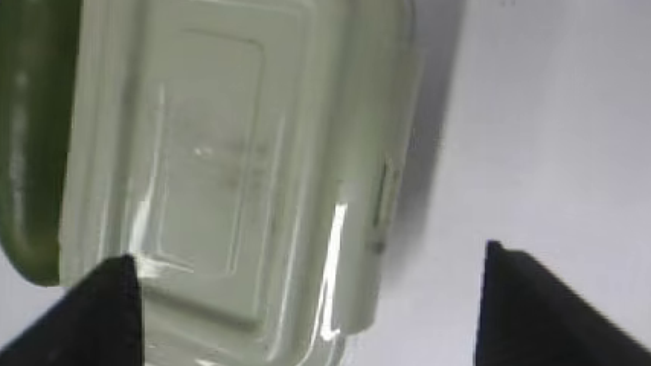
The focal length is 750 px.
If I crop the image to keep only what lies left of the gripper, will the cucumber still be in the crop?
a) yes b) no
a
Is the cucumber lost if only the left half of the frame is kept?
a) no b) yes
a
